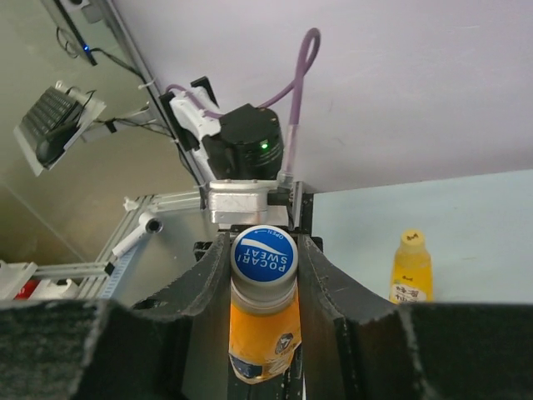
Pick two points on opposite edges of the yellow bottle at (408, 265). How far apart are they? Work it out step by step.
Physical size ≈ 5.1 cm
Endpoints: (393, 266), (431, 265)
Size in pixels = sqrt((431 - 393)^2 + (266 - 265)^2) = 38 px
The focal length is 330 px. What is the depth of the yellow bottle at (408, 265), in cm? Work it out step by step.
Distance = focal length * physical size / size in pixels = 330 * 5.1 / 38 = 44.3 cm
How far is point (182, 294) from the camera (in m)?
0.079
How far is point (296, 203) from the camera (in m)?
0.879
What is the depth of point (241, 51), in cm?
71.8
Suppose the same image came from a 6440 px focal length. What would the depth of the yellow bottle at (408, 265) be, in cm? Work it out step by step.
Distance = focal length * physical size / size in pixels = 6440 * 5.1 / 38 = 864.3 cm
